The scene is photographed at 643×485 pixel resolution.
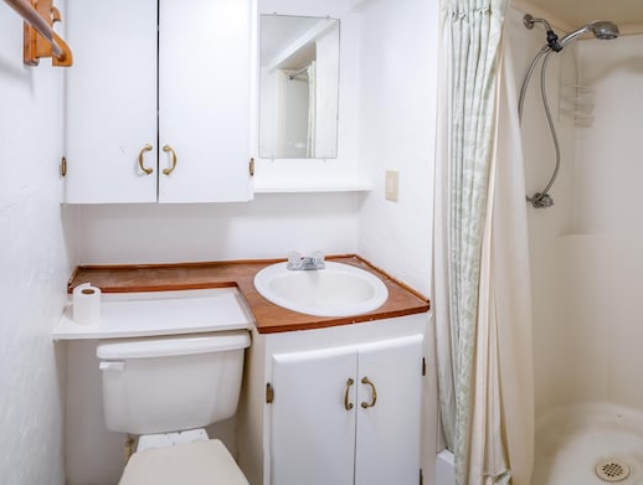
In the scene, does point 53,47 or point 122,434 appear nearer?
point 53,47

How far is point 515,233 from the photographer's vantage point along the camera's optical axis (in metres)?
1.81

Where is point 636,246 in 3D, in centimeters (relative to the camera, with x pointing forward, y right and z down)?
(261, 149, 2)

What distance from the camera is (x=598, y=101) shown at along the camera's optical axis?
2.66 m

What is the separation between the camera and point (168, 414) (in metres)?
1.88

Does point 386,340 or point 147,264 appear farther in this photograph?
point 147,264

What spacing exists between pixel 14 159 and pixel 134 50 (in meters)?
0.80

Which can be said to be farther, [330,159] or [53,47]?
[330,159]

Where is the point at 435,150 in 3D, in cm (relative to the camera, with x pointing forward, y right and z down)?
(190, 39, -31)

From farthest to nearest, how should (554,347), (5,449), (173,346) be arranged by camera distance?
(554,347)
(173,346)
(5,449)

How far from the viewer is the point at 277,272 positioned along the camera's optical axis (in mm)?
2252

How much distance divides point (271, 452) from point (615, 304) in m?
1.86

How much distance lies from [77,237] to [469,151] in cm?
150

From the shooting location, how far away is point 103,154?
1911 millimetres

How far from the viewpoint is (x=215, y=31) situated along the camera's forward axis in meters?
1.96

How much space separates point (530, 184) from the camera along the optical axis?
2.47 metres

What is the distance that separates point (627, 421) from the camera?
260cm

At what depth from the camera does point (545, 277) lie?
2.59 m

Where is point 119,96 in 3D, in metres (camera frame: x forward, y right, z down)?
(1.91, -0.68, -0.49)

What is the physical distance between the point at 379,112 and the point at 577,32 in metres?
0.80

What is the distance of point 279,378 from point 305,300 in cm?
58

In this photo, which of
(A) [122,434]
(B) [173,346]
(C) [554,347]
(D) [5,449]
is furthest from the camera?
(C) [554,347]

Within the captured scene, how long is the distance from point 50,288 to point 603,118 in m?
2.48
